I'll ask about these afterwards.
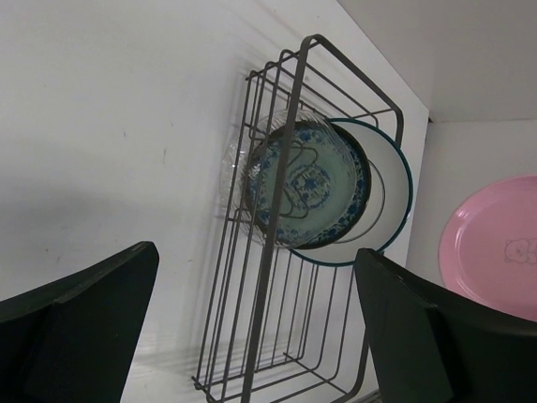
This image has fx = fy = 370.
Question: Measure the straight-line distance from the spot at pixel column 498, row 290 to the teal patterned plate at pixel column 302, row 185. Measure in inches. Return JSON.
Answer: {"result_in": 11.2}

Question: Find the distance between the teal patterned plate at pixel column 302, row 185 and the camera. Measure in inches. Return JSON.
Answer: {"result_in": 16.7}

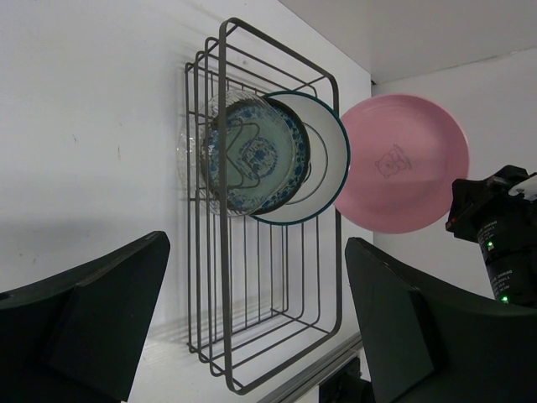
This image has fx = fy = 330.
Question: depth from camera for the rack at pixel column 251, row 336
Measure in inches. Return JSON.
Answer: {"result_in": 20.5}

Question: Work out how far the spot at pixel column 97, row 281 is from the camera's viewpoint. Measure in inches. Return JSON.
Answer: {"result_in": 3.6}

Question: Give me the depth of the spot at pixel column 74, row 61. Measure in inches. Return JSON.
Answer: {"result_in": 12.9}

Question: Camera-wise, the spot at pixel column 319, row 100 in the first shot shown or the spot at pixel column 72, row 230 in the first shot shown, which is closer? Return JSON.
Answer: {"result": "spot at pixel column 72, row 230 in the first shot shown"}

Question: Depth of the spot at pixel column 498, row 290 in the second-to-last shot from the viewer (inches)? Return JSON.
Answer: {"result_in": 18.0}

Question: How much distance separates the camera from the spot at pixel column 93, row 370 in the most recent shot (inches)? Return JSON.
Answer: {"result_in": 3.5}

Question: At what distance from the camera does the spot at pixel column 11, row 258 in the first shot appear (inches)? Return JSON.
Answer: {"result_in": 10.8}

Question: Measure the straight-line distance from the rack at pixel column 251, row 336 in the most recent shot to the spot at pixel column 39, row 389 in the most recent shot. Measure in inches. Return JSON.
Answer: {"result_in": 18.9}

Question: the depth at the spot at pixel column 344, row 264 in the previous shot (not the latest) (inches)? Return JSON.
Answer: {"result_in": 16.9}

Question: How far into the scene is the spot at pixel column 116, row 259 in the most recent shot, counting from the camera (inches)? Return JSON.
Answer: {"result_in": 4.2}

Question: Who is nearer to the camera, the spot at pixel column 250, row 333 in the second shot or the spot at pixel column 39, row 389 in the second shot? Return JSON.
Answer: {"result": "spot at pixel column 39, row 389 in the second shot"}

